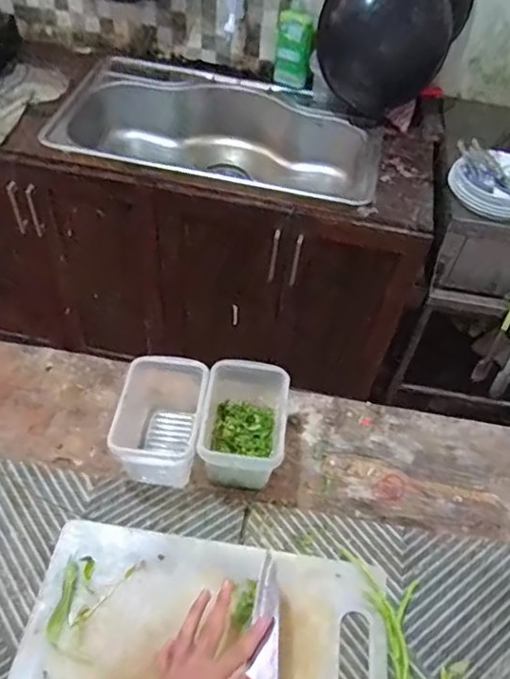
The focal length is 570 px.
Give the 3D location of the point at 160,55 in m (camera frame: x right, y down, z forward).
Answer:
(-0.281, -0.827, 1.778)

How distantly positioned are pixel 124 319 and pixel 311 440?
108.8 cm

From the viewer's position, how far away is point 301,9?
1639 mm

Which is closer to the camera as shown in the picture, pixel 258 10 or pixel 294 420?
pixel 294 420

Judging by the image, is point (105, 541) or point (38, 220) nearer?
point (105, 541)

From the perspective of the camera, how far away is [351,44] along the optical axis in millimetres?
1509

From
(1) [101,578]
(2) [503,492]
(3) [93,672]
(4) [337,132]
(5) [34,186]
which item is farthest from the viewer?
(4) [337,132]

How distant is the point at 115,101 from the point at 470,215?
1.047 meters

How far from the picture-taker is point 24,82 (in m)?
1.627

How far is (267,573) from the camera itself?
58.3cm

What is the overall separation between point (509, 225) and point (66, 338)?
4.284ft

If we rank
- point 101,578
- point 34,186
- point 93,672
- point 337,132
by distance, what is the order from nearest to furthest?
point 93,672, point 101,578, point 34,186, point 337,132

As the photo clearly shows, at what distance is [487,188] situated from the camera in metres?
1.374

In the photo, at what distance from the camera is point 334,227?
137.0 cm

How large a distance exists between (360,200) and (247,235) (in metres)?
0.285

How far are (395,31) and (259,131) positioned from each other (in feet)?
1.620

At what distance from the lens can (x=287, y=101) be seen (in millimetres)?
1730

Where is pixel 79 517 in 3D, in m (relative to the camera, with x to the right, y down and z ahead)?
(-0.219, 0.224, 0.683)

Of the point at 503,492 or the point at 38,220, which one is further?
the point at 38,220

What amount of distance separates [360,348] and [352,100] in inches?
25.51

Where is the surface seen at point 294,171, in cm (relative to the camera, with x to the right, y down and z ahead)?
(12.3, -50.9, 181.8)

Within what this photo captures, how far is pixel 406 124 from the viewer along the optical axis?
1598 mm

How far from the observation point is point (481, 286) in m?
1.439
